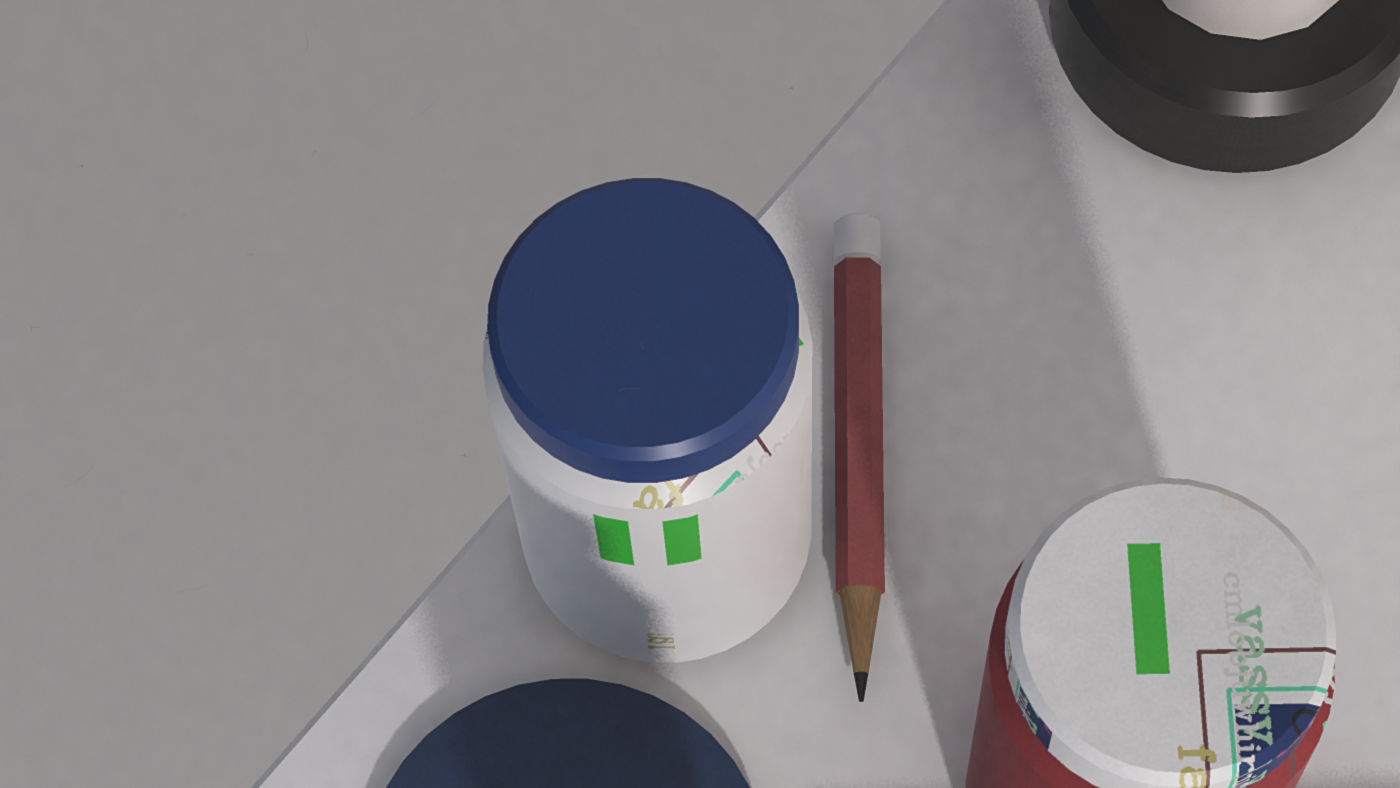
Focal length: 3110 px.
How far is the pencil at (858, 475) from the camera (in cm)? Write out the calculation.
Real size ≈ 11.5 cm
Edges: (855, 213), (861, 701)
Apparent size = √((861 − 855)² + (701 − 213)²) = 488 px
Depth = focal length × real size ÷ apparent size = 3110 × 11.5 ÷ 488 = 73.3 cm
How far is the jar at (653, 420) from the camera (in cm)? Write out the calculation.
Real size ≈ 6.2 cm
Edges: (492, 420), (811, 420)
Apparent size = 811 − 492 = 319 px
Depth = focal length × real size ÷ apparent size = 3110 × 6.2 ÷ 319 = 60.4 cm
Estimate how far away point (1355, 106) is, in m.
0.708
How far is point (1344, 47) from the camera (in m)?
0.699
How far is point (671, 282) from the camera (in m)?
0.589
